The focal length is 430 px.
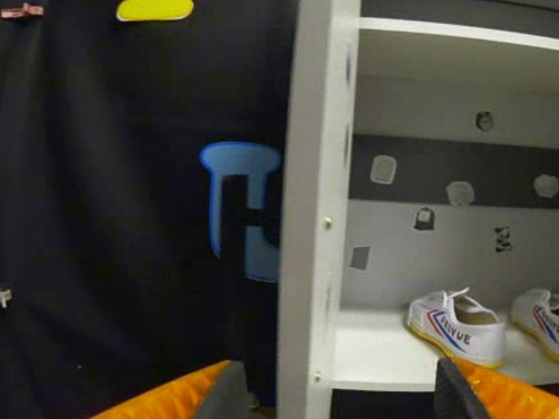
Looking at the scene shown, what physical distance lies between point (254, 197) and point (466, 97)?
0.48 m

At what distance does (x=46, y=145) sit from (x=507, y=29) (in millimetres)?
1006

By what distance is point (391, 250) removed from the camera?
0.68m

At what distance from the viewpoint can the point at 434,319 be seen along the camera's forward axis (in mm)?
525

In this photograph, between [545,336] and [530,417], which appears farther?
[545,336]

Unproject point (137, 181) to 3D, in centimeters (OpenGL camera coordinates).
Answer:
(-31.1, 6.2, -87.9)

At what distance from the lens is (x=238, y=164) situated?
34.48 inches

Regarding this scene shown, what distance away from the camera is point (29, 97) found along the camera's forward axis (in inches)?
33.35

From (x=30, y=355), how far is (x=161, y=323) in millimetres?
400

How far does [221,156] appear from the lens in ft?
2.87

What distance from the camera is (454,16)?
0.60 meters

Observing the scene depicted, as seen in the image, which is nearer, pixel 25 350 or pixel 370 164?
pixel 370 164

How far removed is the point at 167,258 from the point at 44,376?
54.0 centimetres

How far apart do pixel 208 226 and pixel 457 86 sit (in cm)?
58.6

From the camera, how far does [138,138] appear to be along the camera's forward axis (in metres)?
0.87

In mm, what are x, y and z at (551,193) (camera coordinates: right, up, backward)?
(466, 21, -615)

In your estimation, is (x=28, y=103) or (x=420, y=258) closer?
(x=420, y=258)

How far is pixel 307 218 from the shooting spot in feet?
0.56

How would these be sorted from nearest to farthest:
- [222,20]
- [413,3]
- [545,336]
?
[545,336] → [413,3] → [222,20]

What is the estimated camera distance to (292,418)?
0.18 m

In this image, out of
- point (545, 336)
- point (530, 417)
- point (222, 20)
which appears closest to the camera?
point (530, 417)

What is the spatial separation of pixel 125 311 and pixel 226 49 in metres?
0.71

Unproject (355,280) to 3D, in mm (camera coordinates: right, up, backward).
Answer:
(127, -139, -700)
